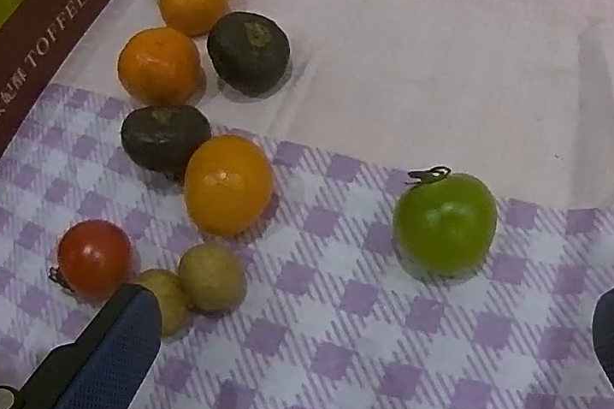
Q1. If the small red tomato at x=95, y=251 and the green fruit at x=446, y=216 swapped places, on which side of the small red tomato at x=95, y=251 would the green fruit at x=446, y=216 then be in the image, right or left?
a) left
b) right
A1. a) left

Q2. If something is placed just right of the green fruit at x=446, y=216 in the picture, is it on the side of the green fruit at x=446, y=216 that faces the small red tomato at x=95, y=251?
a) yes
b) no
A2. b) no

